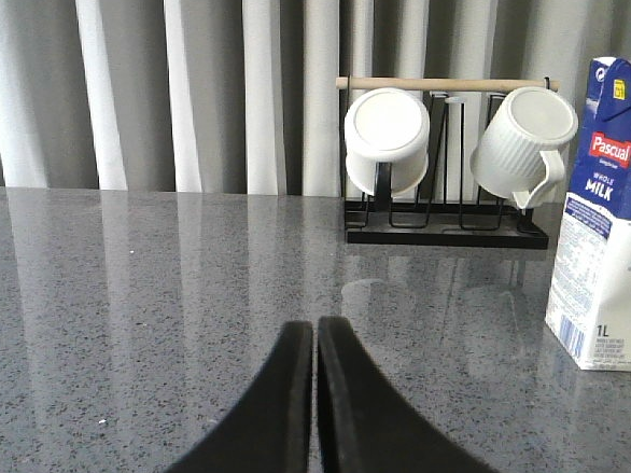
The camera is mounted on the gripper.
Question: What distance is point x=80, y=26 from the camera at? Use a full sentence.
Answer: Point x=80, y=26 has a depth from the camera of 28.6 inches.

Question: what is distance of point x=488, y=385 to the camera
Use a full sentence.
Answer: In camera coordinates, point x=488, y=385 has a depth of 13.4 inches.

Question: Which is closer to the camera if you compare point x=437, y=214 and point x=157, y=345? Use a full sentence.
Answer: Of point x=437, y=214 and point x=157, y=345, the shallower in depth is point x=157, y=345.

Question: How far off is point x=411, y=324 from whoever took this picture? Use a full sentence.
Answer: Looking through the camera, point x=411, y=324 is about 16.4 inches away.

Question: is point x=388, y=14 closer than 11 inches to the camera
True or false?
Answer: false

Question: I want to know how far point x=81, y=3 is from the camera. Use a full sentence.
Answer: From the lens, point x=81, y=3 is about 28.0 inches away.

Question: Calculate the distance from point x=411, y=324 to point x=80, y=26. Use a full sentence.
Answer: Point x=411, y=324 and point x=80, y=26 sit about 24.3 inches from each other.

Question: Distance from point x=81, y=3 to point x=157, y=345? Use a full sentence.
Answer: From point x=157, y=345 to point x=81, y=3 it is 21.5 inches.

